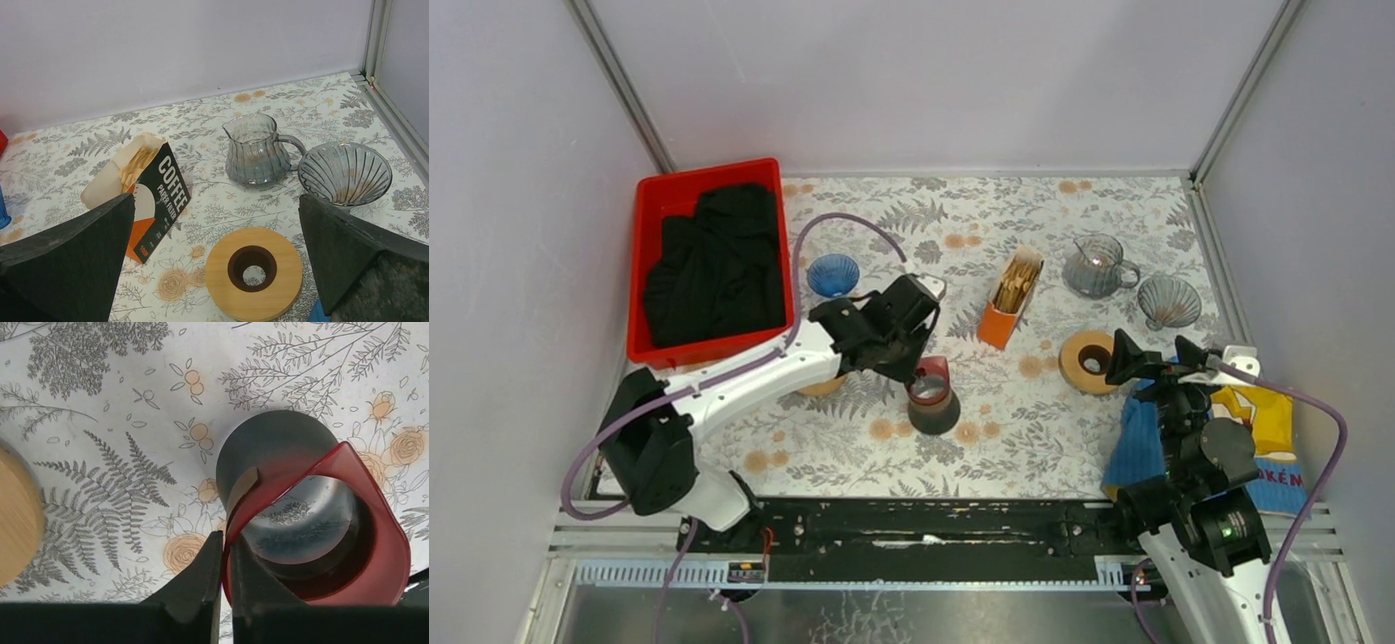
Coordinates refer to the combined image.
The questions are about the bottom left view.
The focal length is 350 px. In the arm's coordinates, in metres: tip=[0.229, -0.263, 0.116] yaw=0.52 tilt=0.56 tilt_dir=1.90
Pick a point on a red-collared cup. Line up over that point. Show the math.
Red-collared cup: at (377, 539)
Spot straight below the gripper: (211, 471)
Gap right in the image ≈ 0.070 m
Gap up in the image ≈ -0.004 m
Image right, in the arm's axes = (cos(yaw), sin(yaw)) = (cos(0.52), sin(0.52)) = (0.868, 0.497)
Image up, in the arm's axes = (-sin(yaw), cos(yaw)) = (-0.497, 0.868)
Move = gap right * image right + gap up * image up = 0.070 * (0.868, 0.497) + (-0.004) * (-0.497, 0.868) = (0.063, 0.031) m
New position = tip + move = (0.229, -0.263) + (0.063, 0.031) = (0.292, -0.232) m
Length of the move = sqrt(0.063^2 + 0.031^2) = 0.070 m
Lined up already (within 0.02 m)? 0.070 >= 0.02, so no
